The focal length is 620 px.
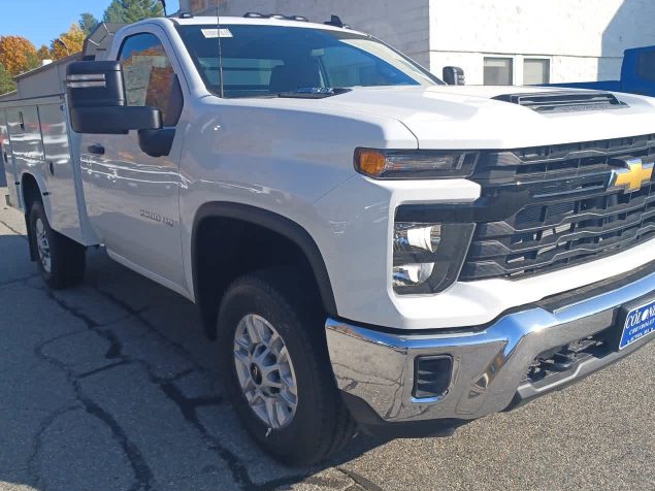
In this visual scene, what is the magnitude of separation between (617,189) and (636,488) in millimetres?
1204

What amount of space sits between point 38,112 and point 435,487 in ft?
14.1

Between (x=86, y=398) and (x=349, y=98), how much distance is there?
225 cm

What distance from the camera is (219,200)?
2.79m

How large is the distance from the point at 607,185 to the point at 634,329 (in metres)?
0.59

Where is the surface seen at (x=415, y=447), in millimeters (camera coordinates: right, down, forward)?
(407, 933, 2876)

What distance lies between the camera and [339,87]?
3538mm

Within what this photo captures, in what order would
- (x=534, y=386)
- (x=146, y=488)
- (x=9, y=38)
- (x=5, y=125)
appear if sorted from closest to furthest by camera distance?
(x=534, y=386) < (x=146, y=488) < (x=5, y=125) < (x=9, y=38)

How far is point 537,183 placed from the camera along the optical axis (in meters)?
2.12

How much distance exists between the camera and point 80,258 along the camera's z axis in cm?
557

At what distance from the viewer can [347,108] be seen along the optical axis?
2326 millimetres

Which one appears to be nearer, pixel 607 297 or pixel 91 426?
pixel 607 297

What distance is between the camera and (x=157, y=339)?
4.38 meters

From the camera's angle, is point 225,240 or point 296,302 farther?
point 225,240

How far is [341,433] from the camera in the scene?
2.50 m

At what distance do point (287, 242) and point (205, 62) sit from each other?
4.00ft

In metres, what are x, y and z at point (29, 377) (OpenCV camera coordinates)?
(-1.81, 0.80, 3.85)

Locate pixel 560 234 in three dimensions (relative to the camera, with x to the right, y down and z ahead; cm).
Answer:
(87, -4, 228)

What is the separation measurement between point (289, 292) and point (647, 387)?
210 centimetres

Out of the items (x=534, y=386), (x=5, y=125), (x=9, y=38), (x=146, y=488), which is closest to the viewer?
(x=534, y=386)

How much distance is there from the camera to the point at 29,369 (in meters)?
3.96

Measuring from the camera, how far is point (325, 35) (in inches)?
155

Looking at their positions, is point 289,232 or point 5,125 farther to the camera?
point 5,125
